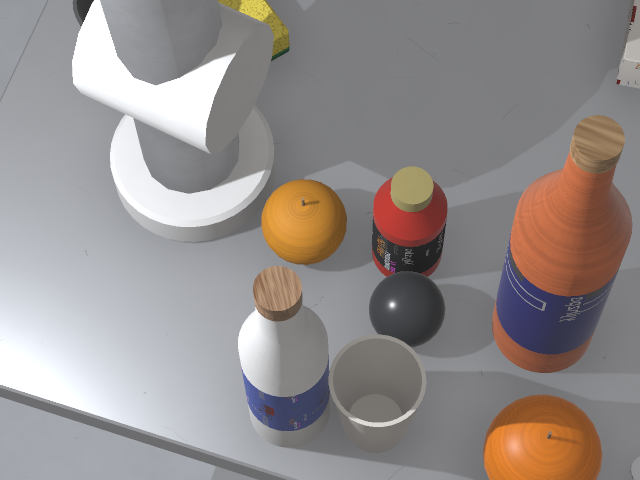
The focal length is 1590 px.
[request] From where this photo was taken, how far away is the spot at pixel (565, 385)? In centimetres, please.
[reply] Close to 118.4cm.
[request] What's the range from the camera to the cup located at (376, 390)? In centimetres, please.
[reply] Roughly 117.4cm from the viewpoint.
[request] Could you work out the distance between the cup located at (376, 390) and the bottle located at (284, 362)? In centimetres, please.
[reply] My estimate is 16.5cm.
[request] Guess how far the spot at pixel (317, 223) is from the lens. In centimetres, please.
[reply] Looks like 118.1cm.
